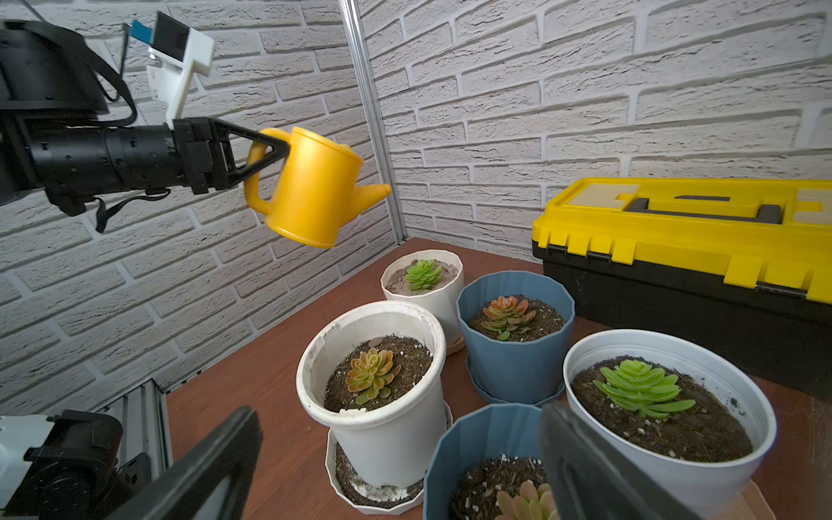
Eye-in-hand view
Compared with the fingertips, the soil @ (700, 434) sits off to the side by 234 mm right.
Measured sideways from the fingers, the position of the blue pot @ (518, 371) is 130 mm right.
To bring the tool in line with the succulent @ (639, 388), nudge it right.
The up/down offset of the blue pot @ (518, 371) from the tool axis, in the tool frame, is 167 mm down.
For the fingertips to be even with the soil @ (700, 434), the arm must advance 86 mm.
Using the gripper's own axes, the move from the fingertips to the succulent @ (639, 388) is 203 mm right, 119 mm down and 115 mm forward.
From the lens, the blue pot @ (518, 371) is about 328 mm away.
